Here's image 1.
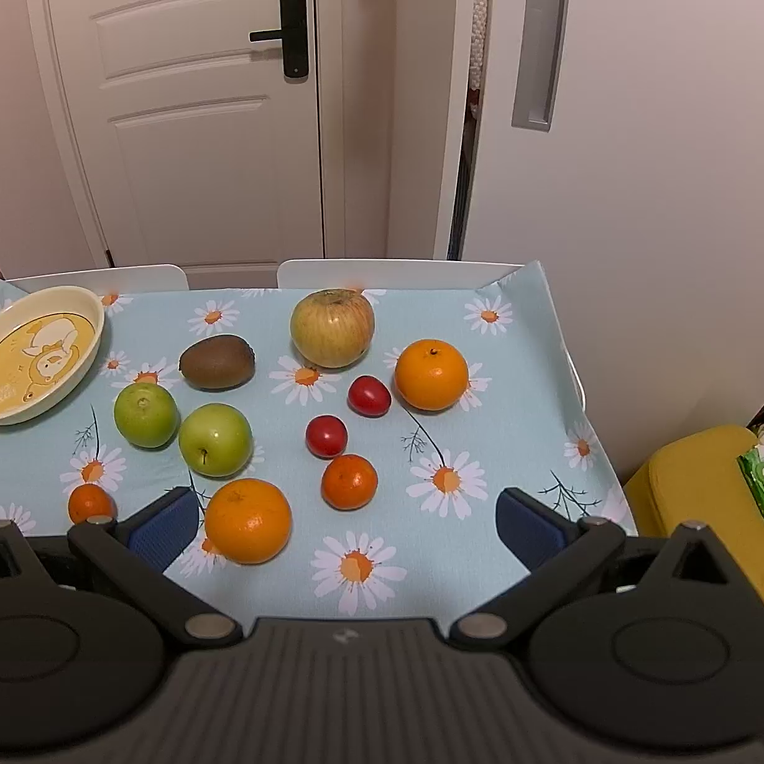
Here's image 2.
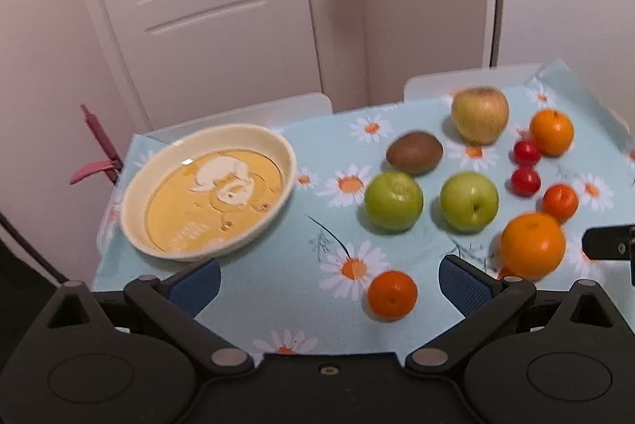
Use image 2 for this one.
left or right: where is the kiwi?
right

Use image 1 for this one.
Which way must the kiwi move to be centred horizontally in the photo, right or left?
right

